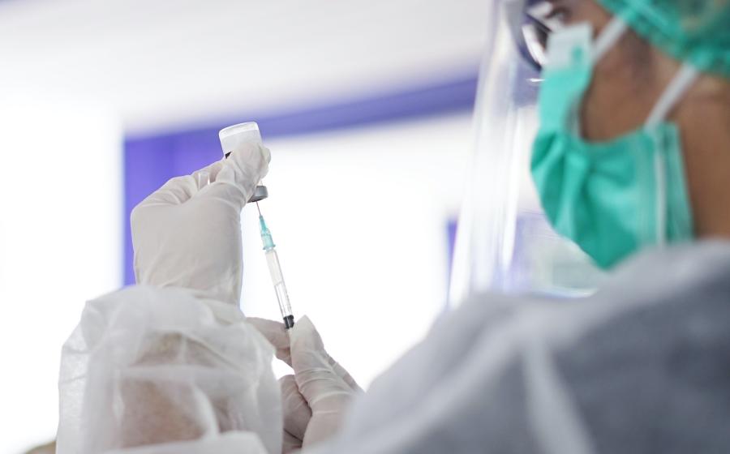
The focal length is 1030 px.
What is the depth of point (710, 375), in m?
0.47
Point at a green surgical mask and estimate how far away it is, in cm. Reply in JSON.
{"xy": [609, 171], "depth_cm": 53.9}
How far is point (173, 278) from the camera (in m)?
0.71
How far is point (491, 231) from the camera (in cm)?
62.8
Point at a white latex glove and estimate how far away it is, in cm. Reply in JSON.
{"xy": [198, 227], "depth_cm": 71.3}
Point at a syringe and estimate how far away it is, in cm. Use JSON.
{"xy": [276, 273], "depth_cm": 77.8}
